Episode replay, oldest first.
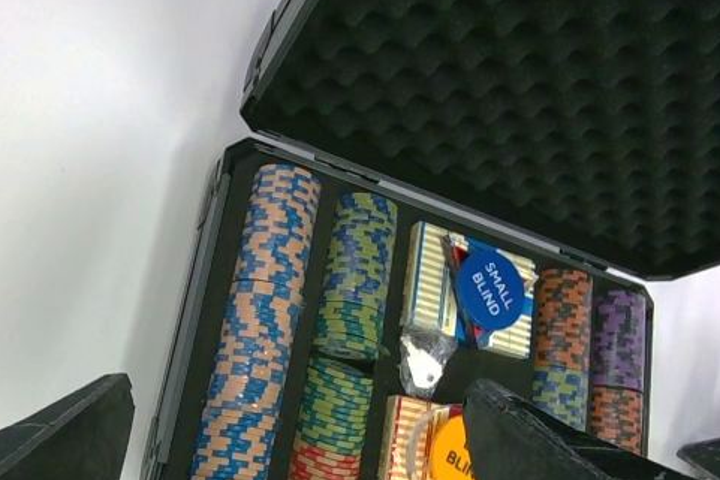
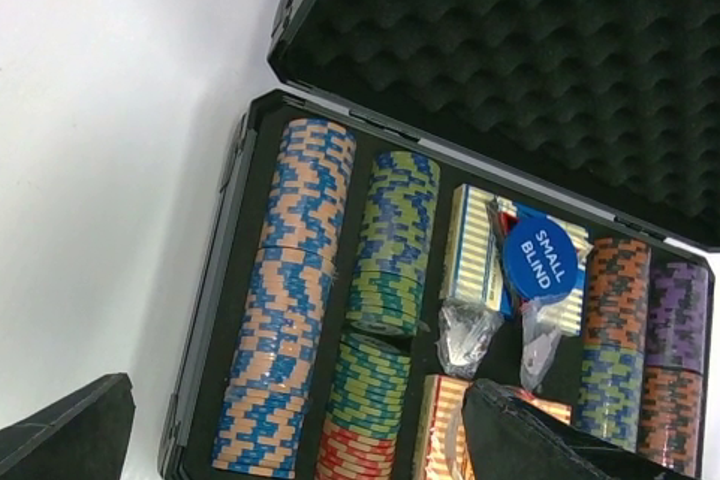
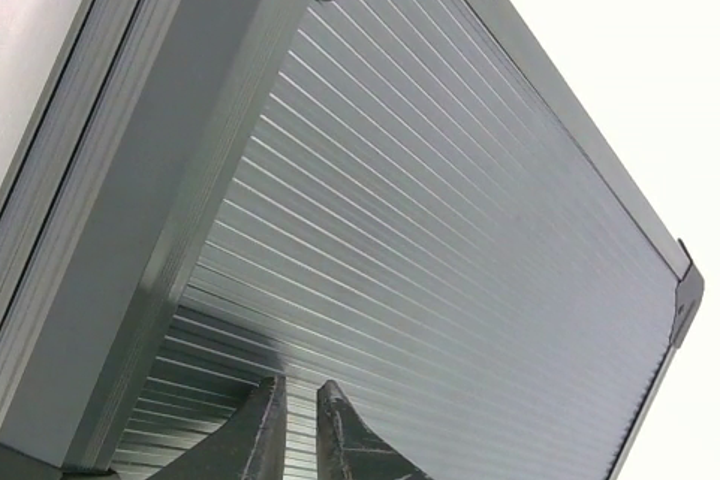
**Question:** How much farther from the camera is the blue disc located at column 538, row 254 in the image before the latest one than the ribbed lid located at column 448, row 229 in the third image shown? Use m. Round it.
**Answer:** 0.13m

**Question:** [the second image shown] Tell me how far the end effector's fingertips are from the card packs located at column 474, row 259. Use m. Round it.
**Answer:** 0.20m

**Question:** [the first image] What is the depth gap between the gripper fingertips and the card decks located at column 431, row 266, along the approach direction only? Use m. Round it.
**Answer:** 0.17m

